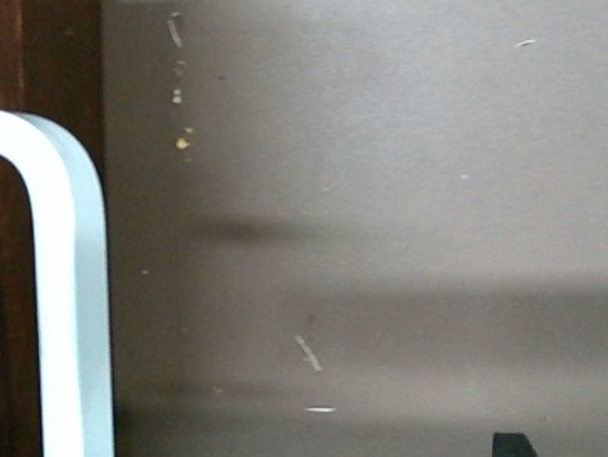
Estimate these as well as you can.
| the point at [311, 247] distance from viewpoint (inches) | 10.4 |
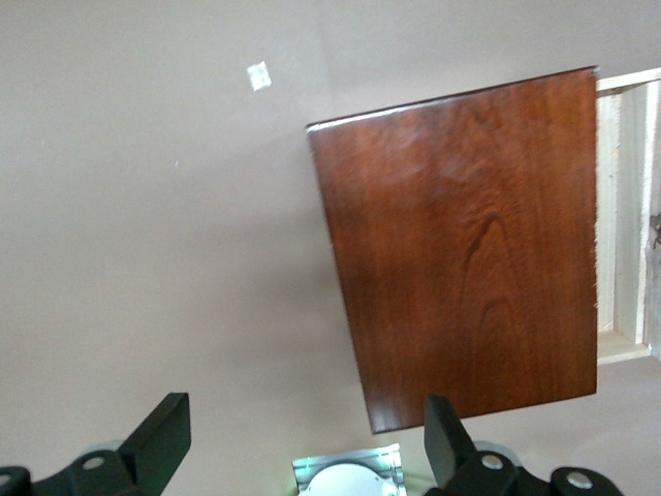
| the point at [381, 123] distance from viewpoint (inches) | 13.8 |
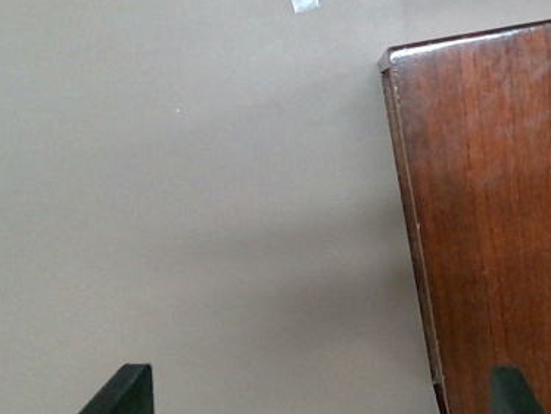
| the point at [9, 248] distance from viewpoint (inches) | 24.7 |
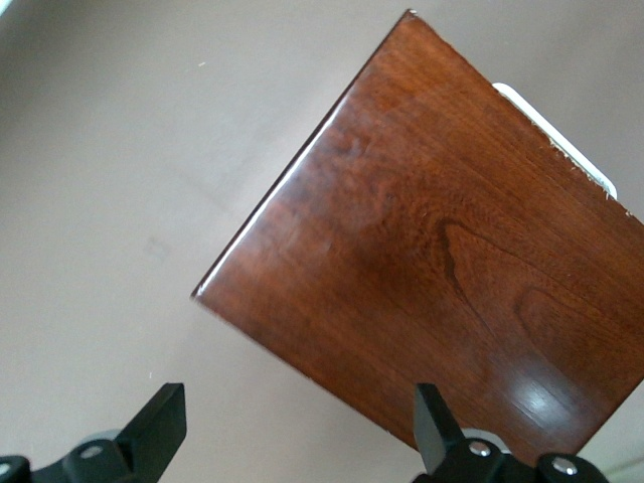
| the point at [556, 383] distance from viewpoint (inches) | 12.6 |
